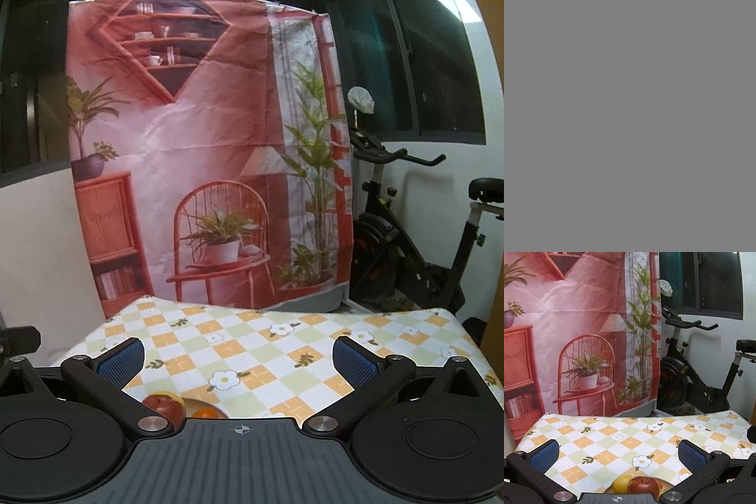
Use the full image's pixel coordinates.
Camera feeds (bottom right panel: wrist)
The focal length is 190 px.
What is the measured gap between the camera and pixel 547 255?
75.5 cm

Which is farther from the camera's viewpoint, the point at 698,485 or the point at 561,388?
the point at 561,388

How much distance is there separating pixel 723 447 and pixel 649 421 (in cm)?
30.8

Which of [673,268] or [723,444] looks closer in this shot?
[723,444]

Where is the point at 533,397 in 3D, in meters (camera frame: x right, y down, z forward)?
(-0.502, 0.094, 0.878)

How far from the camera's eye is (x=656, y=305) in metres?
1.437

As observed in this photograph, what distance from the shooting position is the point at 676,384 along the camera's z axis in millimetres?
1614

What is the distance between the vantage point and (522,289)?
723 mm

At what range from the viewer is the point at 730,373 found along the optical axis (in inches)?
49.52

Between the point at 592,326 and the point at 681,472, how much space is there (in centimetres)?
90.9

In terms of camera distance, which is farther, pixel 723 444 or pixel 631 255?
pixel 631 255

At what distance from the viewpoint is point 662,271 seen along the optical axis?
1961mm

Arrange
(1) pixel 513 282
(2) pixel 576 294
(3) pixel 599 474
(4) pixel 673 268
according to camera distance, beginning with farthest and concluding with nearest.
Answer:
(4) pixel 673 268 > (2) pixel 576 294 > (1) pixel 513 282 > (3) pixel 599 474

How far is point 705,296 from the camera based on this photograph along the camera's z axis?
1632 millimetres

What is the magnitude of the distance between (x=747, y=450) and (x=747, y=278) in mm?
1435

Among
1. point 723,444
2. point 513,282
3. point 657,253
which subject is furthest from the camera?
point 657,253

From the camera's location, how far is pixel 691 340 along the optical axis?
174.5 cm

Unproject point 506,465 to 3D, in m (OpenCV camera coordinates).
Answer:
(-0.066, 0.045, 0.075)

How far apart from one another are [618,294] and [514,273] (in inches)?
26.33

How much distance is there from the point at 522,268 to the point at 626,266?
2.318 ft

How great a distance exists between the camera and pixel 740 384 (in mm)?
1447

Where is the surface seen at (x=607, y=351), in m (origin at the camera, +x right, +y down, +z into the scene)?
(-0.144, -0.169, 1.186)

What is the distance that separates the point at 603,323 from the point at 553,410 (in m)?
0.598
